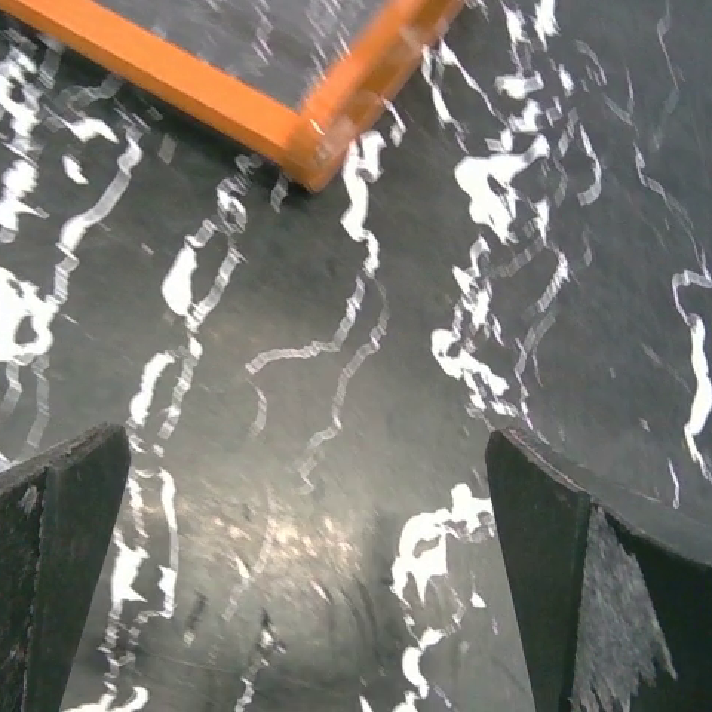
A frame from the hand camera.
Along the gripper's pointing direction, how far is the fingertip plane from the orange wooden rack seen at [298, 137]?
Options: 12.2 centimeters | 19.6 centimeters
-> 12.2 centimeters
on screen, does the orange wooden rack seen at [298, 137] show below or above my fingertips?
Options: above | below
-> above
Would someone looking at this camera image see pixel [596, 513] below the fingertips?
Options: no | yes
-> yes
